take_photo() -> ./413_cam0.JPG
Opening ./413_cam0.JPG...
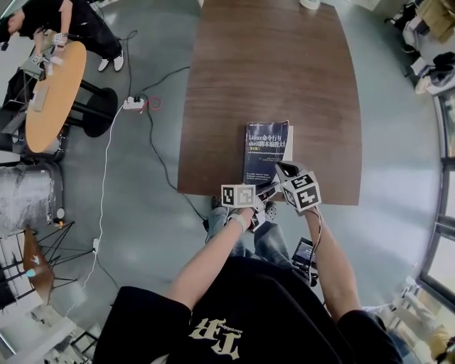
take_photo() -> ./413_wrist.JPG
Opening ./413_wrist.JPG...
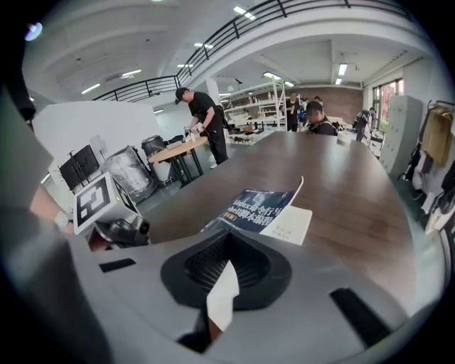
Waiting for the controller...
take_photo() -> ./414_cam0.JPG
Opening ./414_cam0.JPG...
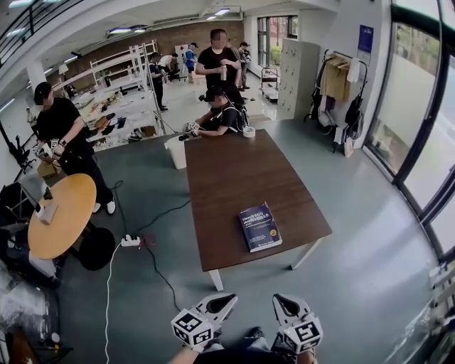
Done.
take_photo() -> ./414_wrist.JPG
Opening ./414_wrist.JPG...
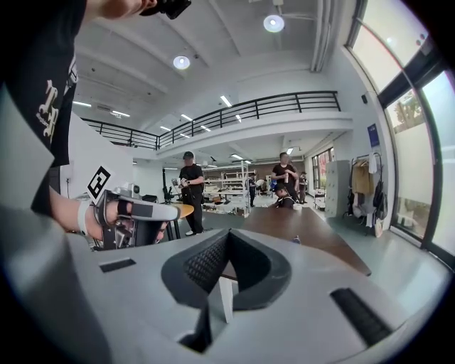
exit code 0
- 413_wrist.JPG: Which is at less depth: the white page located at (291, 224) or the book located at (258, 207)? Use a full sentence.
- Of the book located at (258, 207) and the white page located at (291, 224), the one nearer the lens is the white page.
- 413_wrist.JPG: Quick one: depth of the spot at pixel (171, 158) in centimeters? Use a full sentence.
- The distance from the camera to the spot at pixel (171, 158) is 170.8 centimetres.
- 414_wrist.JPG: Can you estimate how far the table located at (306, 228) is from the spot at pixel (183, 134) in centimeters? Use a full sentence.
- A straight line from the spot at pixel (183, 134) to the table located at (306, 228) would be 521.3 centimetres long.
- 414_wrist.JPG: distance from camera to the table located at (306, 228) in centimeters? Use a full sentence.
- The distance between the lens and the table located at (306, 228) is 74.1 centimetres.
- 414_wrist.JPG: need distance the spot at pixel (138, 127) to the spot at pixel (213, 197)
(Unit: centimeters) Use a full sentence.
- The spot at pixel (138, 127) and the spot at pixel (213, 197) are 746.6 centimetres apart.
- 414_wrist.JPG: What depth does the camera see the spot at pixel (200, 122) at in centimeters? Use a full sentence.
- The estimated depth of the spot at pixel (200, 122) from the camera is 389.3 centimetres.
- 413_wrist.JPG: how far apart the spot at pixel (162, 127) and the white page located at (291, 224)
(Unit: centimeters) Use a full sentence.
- The real-world distance between the spot at pixel (162, 127) and the white page located at (291, 224) is approximately 657.0 centimetres.
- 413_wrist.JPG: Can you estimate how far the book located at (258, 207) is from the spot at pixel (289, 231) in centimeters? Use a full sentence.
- A string stretched from the spot at pixel (289, 231) to the book located at (258, 207) would measure 9.0 centimetres.
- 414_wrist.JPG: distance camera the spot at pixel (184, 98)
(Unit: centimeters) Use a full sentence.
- The spot at pixel (184, 98) sits 406.5 centimetres from the camera.
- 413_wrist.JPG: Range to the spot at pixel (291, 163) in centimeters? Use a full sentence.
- As far as I can tell, the spot at pixel (291, 163) is 43.5 centimetres from the camera.
